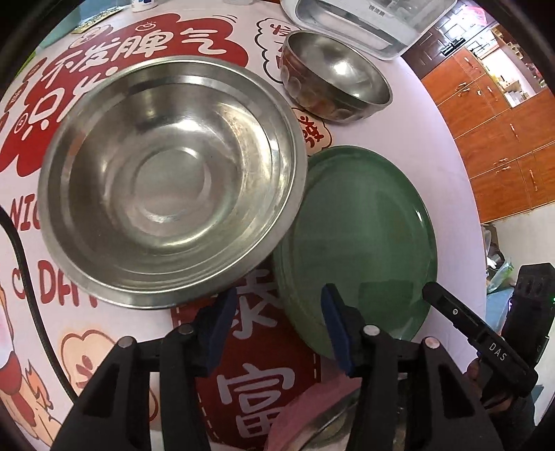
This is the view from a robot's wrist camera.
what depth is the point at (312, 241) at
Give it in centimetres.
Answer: 14.5
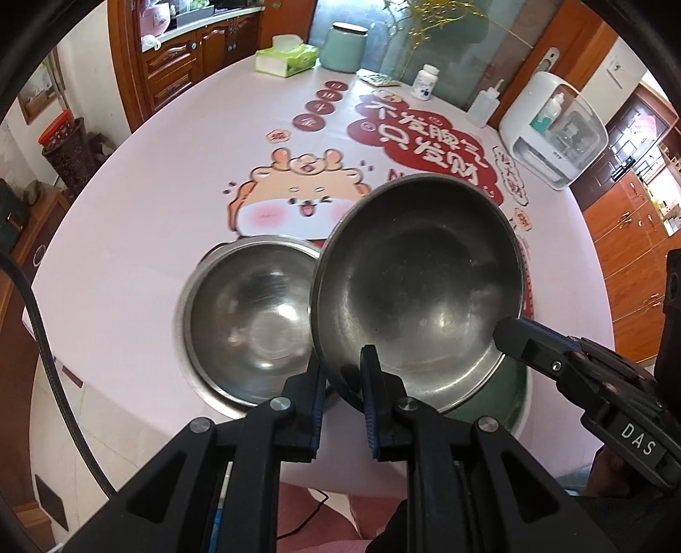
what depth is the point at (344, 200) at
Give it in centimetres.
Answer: 31.7
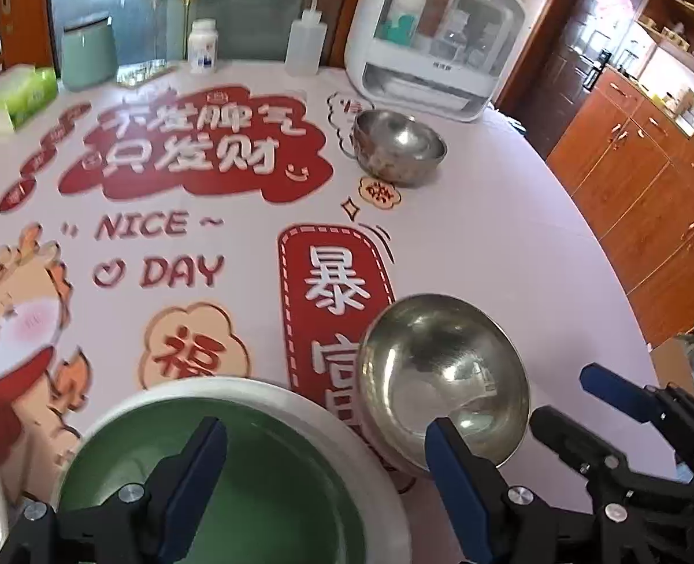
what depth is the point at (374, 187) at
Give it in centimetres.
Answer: 40.0
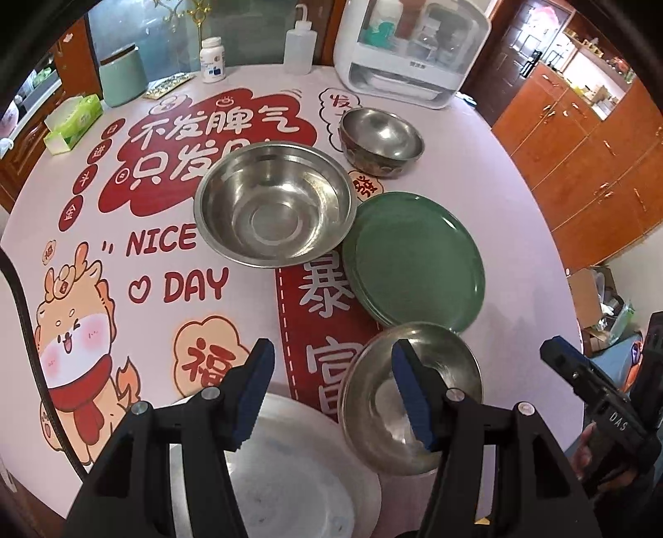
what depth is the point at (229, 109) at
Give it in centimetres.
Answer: 33.1
